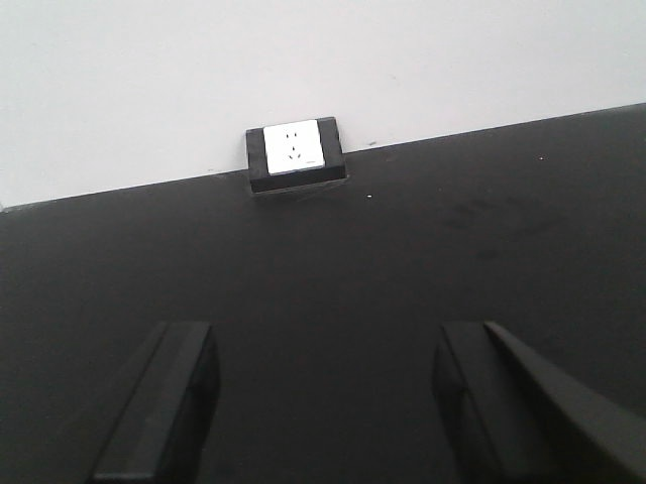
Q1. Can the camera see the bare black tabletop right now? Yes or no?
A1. yes

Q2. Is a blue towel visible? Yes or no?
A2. no

